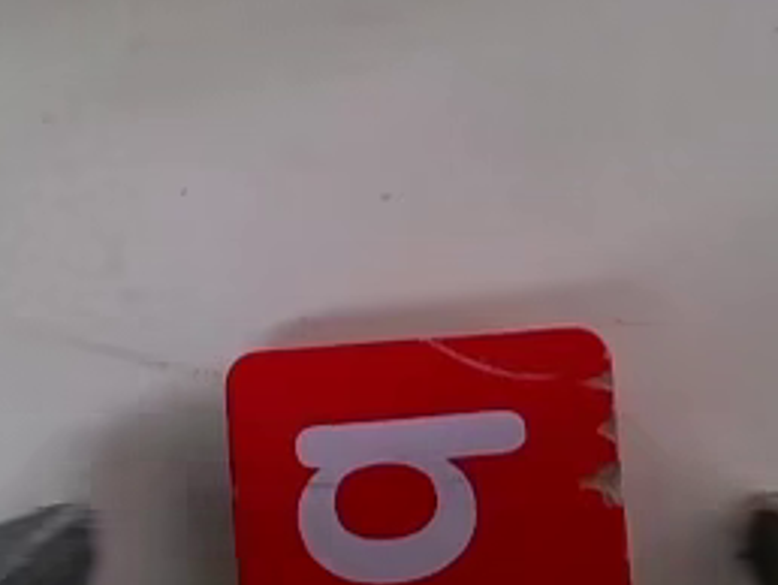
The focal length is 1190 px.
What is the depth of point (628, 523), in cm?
9.8
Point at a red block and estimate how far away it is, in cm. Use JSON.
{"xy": [435, 580], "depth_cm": 9.3}
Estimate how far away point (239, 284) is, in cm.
10.1
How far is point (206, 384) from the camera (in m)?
0.101
